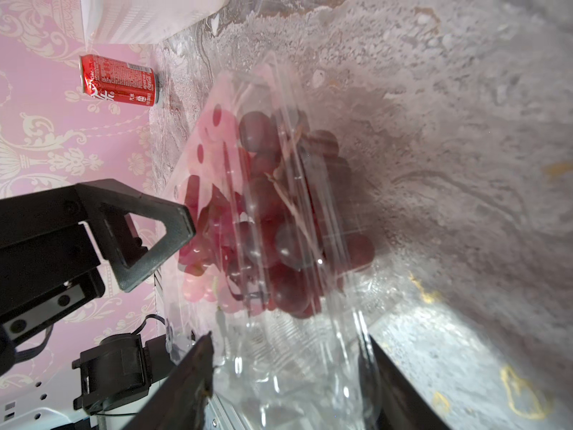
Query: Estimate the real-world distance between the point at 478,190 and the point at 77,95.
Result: 71.0 cm
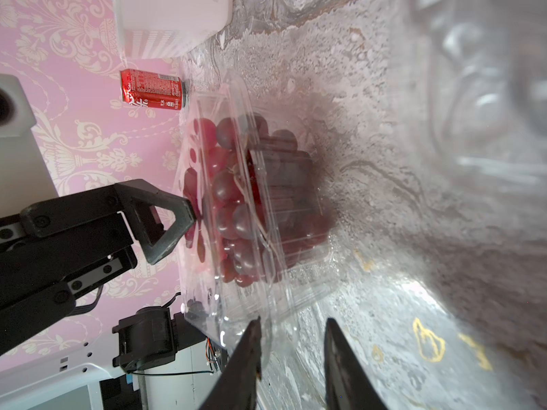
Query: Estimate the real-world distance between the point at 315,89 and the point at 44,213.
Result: 19.0 cm
